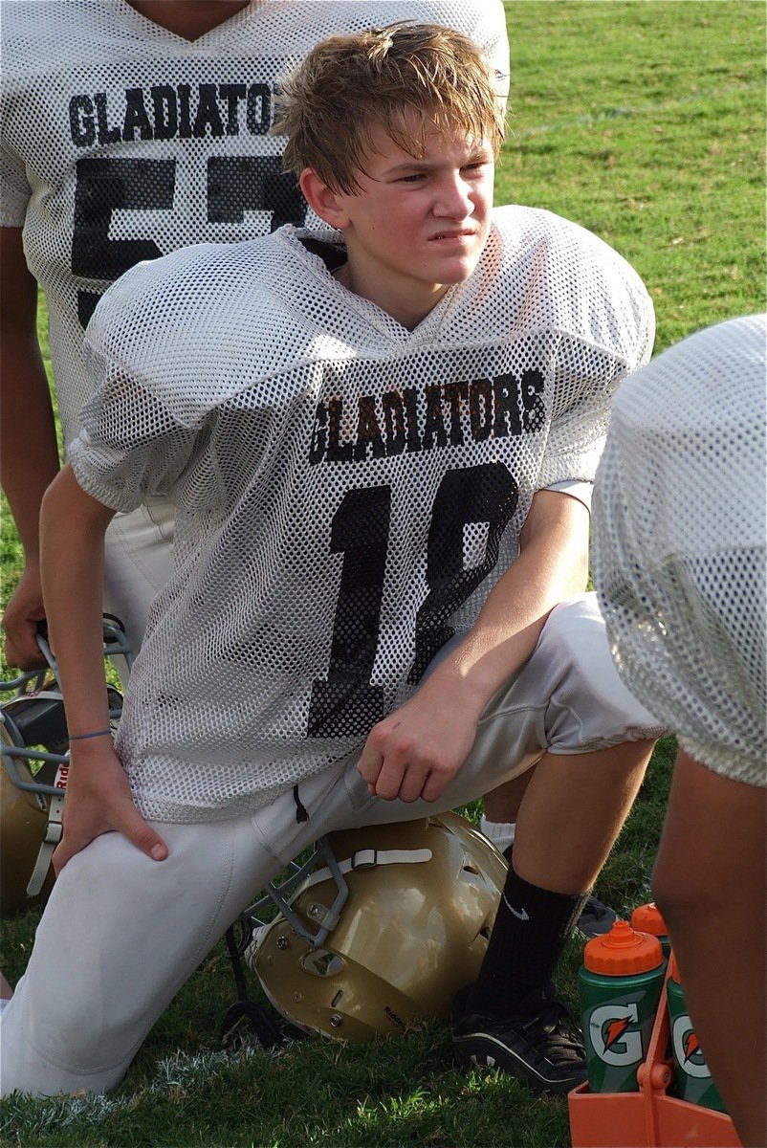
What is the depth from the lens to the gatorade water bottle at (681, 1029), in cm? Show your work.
Opposite edges: (670, 956), (722, 1112)
True size parallel to the image plane ≈ 18.8 cm
Size in the image = √((722 − 670)² + (1112 − 956)²) = 164 px
Focal length ≈ 3020 px
Depth = focal length × true size ÷ size in the image = 3020 × 18.8 ÷ 164 = 346.2 cm
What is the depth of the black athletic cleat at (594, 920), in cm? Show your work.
Opposite edges: (605, 905), (583, 937)
True size parallel to the image plane ≈ 6.3 cm
Size in the image = √((605 − 583)² + (937 − 905)²) = 39 px
Depth = focal length × true size ÷ size in the image = 3020 × 6.3 ÷ 39 = 487.8 cm
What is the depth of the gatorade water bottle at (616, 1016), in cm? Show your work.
Opposite edges: (621, 920), (621, 1093)
True size parallel to the image plane ≈ 20.6 cm
Size in the image = 1093 − 920 = 173 px
Depth = focal length × true size ÷ size in the image = 3020 × 20.6 ÷ 173 = 359.6 cm
